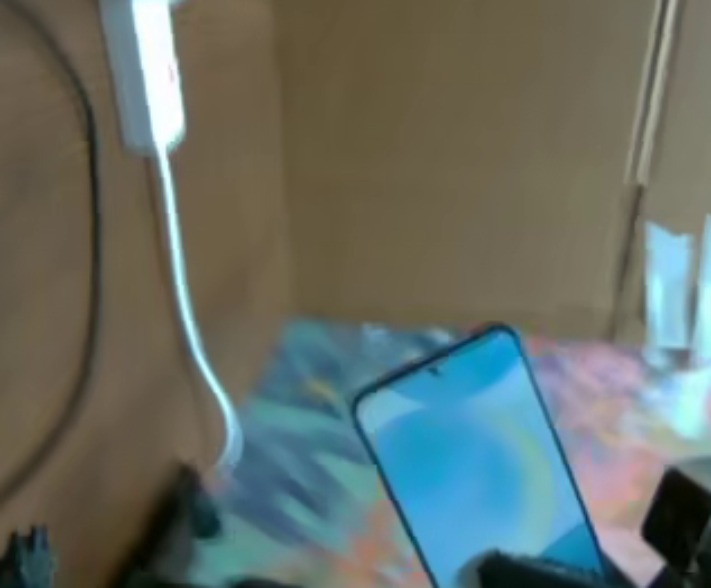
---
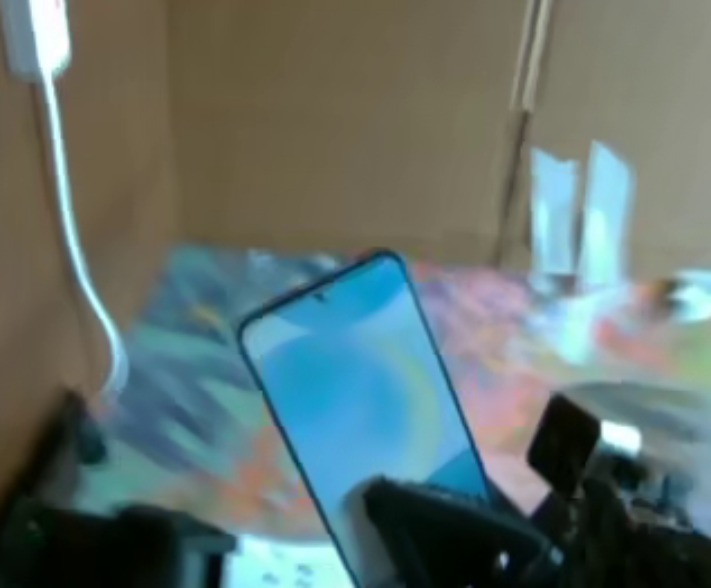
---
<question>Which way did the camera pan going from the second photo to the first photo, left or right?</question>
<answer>left</answer>
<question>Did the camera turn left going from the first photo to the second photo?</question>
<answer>no</answer>
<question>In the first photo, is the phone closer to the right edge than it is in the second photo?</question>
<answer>yes</answer>
